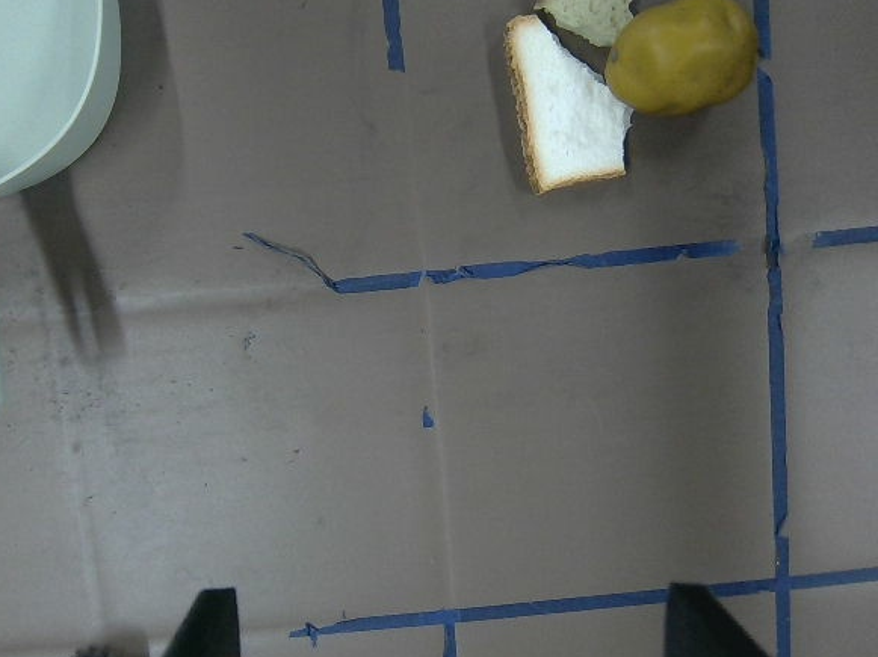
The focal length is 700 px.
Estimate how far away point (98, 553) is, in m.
0.492
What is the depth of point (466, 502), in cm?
48.8
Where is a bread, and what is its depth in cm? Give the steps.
Location: (573, 124)
Opposite edges: (516, 107), (609, 91)
Span in the image = √((609 − 516)² + (107 − 91)²) = 94 px
True span ≈ 5.8 cm
Depth = focal length × true span ÷ span in the image = 700 × 5.8 ÷ 94 = 43.2 cm
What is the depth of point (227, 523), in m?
0.490
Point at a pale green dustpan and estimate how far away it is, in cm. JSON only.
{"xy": [12, 64], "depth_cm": 45.2}
